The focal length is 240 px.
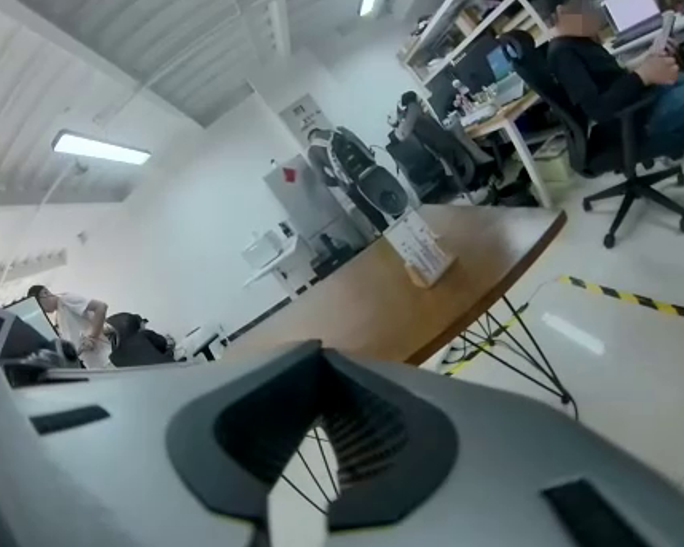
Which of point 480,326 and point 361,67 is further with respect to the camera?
point 361,67

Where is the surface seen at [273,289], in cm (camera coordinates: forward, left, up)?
(320.2, 91.0, -23.1)

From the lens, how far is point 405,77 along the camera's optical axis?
2.604 m

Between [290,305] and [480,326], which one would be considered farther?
[480,326]

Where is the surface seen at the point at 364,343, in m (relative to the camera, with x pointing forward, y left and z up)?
(0.470, -0.043, -0.134)

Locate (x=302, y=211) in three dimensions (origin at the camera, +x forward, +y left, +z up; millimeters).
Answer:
(2441, 416, 643)

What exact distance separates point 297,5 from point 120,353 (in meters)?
3.492

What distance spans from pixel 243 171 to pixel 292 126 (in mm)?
864

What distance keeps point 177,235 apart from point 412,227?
3357 millimetres

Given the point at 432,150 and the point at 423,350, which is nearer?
the point at 423,350

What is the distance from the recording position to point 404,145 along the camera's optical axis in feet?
8.928

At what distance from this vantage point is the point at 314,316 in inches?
28.51

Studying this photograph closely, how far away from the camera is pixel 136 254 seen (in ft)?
9.277

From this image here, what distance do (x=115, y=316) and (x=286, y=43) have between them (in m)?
3.085

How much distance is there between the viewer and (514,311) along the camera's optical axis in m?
0.560

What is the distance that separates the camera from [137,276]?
2.908m

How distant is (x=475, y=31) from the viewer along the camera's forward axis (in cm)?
141.7

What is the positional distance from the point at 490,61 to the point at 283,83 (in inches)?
91.40

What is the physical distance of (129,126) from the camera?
67.36 inches

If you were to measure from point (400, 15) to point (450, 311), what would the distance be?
169.24 inches

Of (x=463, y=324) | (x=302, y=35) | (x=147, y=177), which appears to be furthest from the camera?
(x=147, y=177)

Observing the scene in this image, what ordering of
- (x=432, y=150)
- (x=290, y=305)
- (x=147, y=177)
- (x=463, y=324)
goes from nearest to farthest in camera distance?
(x=463, y=324) < (x=290, y=305) < (x=432, y=150) < (x=147, y=177)

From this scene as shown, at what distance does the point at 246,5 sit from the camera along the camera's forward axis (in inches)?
48.47
